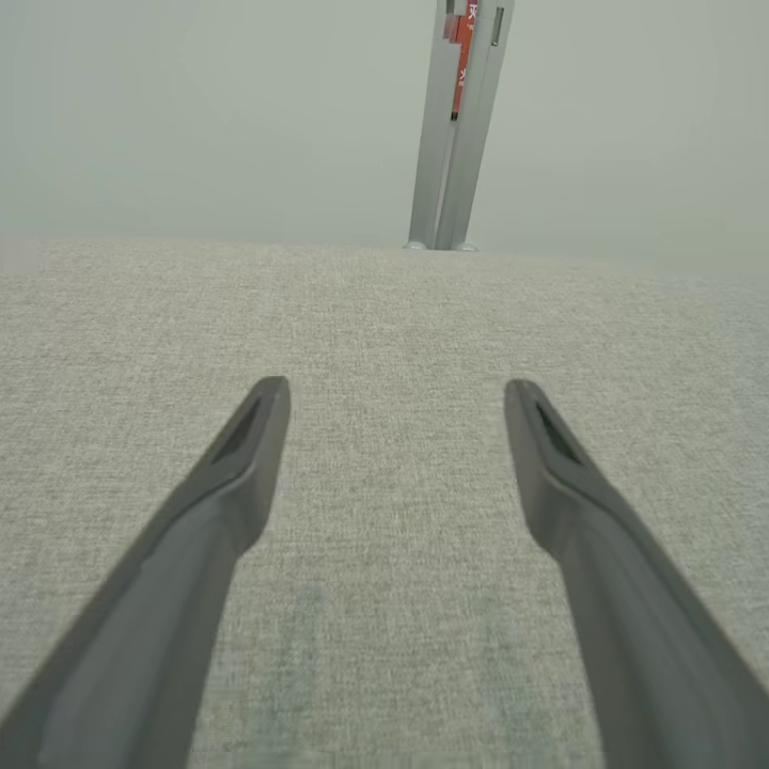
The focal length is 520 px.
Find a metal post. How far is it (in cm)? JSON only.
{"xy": [455, 128], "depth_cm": 59.8}
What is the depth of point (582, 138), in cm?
61.5
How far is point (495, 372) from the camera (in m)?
0.227
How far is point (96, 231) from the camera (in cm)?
61.0
